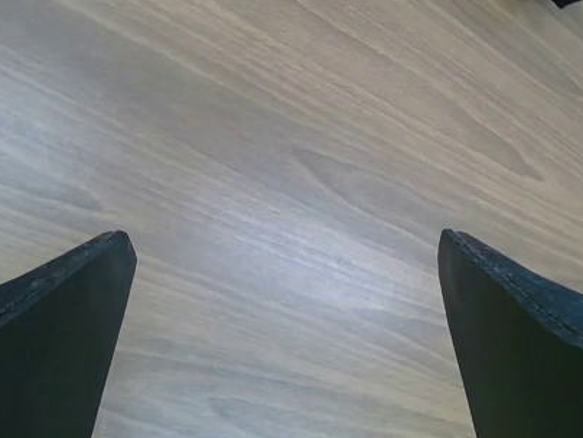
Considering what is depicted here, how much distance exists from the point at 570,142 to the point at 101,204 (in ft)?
1.076

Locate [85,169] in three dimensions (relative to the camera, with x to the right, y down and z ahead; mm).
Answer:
(-94, -23, 259)

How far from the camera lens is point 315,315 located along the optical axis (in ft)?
1.014

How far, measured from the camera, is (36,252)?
0.250 m

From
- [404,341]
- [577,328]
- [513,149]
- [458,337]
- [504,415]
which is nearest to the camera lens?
[577,328]

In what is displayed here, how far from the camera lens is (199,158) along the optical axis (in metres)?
0.283

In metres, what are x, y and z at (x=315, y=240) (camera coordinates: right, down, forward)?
(0.013, 0.011, 0.310)

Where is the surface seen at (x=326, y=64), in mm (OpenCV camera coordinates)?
(20, -88, 315)

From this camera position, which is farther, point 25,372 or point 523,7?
point 523,7

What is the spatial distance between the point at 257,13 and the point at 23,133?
13.3 centimetres

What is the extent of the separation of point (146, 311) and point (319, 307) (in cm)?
9.3

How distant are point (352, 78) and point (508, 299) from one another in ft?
0.789

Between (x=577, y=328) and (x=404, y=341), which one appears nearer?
(x=577, y=328)

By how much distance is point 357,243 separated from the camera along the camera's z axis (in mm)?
321

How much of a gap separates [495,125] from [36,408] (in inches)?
13.32

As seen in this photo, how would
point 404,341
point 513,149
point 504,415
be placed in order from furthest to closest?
point 513,149 > point 404,341 > point 504,415

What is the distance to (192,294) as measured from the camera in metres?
0.280

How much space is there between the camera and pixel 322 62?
1.032 feet

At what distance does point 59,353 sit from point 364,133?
243mm

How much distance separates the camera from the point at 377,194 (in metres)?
0.328

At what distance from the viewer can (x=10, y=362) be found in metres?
0.094

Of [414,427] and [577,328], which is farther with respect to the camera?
[414,427]

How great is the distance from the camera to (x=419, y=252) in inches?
13.39
